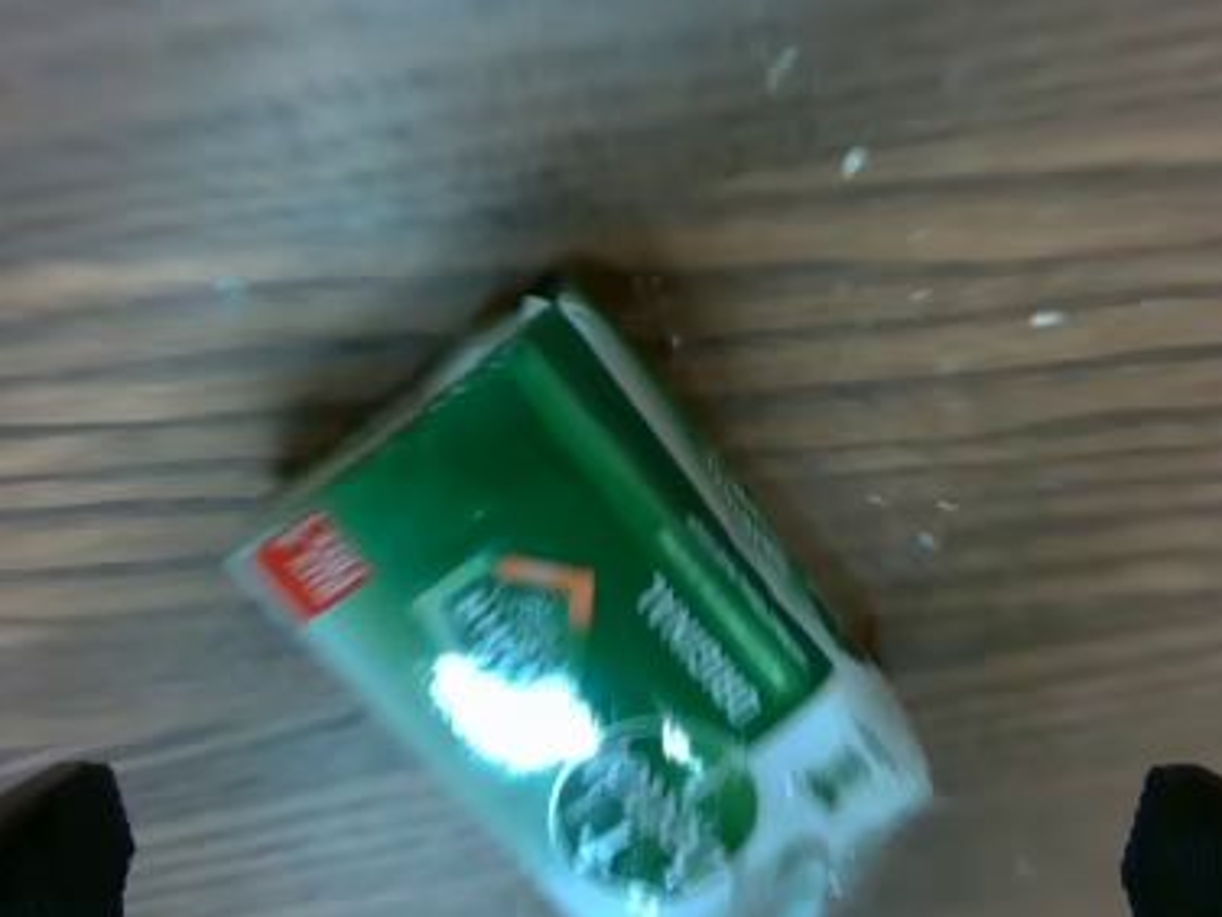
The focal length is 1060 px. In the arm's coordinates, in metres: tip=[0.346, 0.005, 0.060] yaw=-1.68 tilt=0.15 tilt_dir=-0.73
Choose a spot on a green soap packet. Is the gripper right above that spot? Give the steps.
Green soap packet: at (524, 564)
Where the gripper would land: (584, 632)
Gap right in the picture ≈ -0.007 m
Gap up in the picture ≈ 0.009 m
Picture right, in the arm's axes = (cos(yaw), sin(yaw)) = (cos(-1.68), sin(-1.68)) = (-0.109, -0.994)
Picture up, in the arm's axes = (-sin(yaw), cos(yaw)) = (0.994, -0.109)
Move = gap right * picture right + gap up * picture up = -0.007 * (-0.109, -0.994) + 0.009 * (0.994, -0.109) = (0.010, 0.006) m
Goal = tip + move = (0.346, 0.005) + (0.010, 0.006) = (0.356, 0.011) m
Length of the move = sqrt(0.010^2 + 0.006^2) = 0.012 m
Lined up (within 0.02 m)? 0.012 < 0.02, so yes
